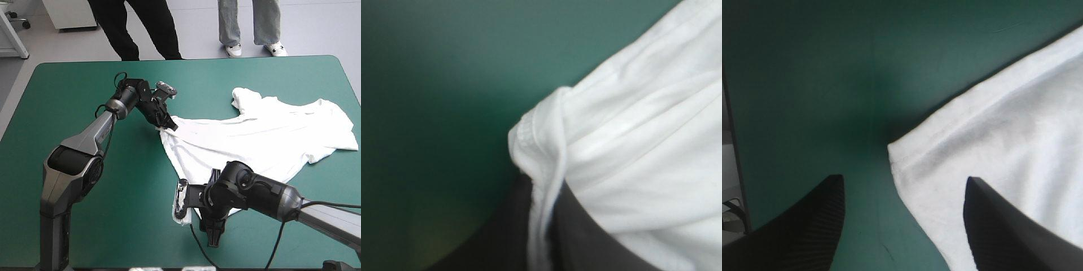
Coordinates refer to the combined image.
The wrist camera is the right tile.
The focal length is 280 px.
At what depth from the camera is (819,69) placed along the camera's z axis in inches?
6.70

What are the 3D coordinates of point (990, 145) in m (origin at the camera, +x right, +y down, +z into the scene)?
(0.058, 0.015, 0.183)

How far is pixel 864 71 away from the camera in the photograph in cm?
17.3

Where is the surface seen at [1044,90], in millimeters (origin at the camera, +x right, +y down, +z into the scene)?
(92, -20, 181)

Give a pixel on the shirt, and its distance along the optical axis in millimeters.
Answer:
(1004,141), 183 millimeters

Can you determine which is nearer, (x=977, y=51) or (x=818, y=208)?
(x=818, y=208)

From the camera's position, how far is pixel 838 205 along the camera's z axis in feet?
0.366

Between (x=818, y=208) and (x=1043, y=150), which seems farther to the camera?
(x=1043, y=150)

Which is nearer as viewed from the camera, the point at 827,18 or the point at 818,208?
the point at 818,208

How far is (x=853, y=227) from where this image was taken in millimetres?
192

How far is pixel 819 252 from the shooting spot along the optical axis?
0.300 feet

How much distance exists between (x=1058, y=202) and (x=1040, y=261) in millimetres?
154

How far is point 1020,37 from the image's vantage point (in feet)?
0.583

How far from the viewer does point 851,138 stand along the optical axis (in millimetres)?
180

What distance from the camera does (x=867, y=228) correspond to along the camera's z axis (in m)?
0.193

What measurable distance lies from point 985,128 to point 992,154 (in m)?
0.018

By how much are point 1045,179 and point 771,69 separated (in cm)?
19.0

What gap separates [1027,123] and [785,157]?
6.17 inches
